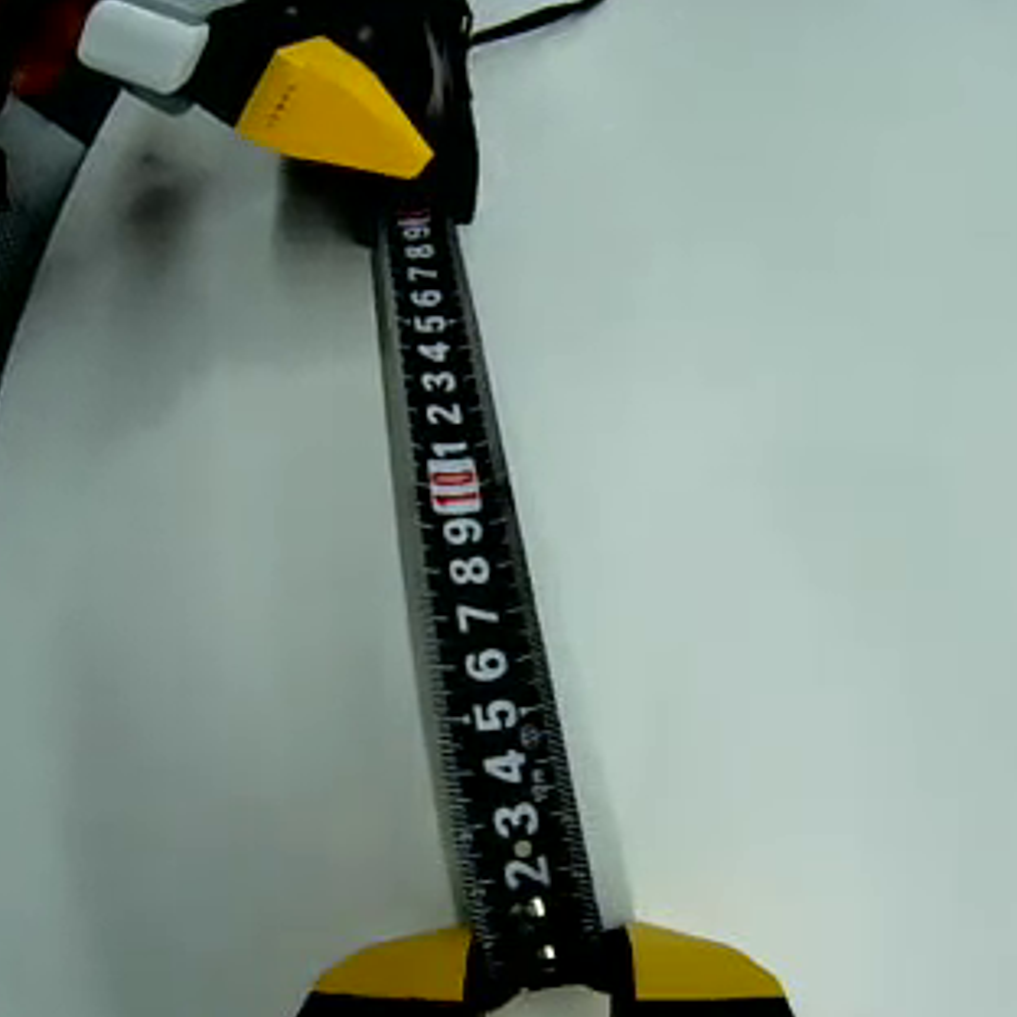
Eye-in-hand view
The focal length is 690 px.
> gripper aperture needed for the black tape measure? Give it in mm. Just the number.
22
